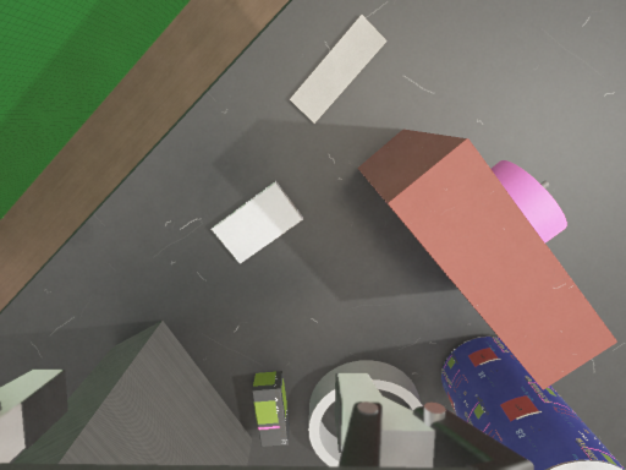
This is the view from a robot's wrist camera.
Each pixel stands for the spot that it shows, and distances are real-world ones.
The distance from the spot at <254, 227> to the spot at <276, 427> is 15.8 centimeters.
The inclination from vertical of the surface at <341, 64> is 90 degrees.
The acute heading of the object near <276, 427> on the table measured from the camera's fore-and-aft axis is 5 degrees.
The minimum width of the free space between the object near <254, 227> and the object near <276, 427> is 9.6 centimeters.
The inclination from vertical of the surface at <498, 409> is 0 degrees.
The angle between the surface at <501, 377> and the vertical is 0 degrees.
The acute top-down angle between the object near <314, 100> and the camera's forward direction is 43 degrees.
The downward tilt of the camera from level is 73 degrees.
